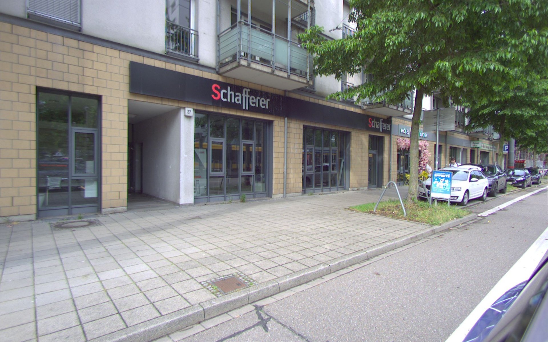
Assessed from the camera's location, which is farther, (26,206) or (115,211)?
(115,211)

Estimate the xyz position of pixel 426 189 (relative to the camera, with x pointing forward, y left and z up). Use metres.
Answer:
(10.40, -5.73, -0.76)

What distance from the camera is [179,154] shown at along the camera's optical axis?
880cm

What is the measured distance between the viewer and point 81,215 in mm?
7160

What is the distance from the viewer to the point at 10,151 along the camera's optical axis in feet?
20.2

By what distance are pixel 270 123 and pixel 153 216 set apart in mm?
5863

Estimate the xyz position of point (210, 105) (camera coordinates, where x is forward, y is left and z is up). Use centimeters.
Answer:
(924, 194, 196)

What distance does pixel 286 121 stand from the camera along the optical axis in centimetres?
1133

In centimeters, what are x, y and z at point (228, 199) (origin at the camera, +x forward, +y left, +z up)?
(1012, 149, -110)

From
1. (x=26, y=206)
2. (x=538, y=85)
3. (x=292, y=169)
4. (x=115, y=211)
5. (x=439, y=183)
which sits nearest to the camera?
(x=26, y=206)

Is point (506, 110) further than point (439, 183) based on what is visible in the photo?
Yes

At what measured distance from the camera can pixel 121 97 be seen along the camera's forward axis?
754 centimetres

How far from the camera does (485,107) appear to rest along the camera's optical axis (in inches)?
767

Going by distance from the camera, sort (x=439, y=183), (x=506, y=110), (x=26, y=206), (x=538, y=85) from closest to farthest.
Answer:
1. (x=26, y=206)
2. (x=439, y=183)
3. (x=538, y=85)
4. (x=506, y=110)

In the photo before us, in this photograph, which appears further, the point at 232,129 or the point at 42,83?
the point at 232,129

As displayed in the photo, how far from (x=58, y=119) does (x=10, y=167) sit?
5568mm

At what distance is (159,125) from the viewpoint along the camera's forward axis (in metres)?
10.1

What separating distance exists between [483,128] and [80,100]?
3138 cm

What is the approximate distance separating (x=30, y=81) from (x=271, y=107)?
22.8ft

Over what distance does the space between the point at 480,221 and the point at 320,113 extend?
6.96m

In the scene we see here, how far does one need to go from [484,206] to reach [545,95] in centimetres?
1048

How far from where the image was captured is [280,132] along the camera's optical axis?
11.3 m

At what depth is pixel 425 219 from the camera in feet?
24.7
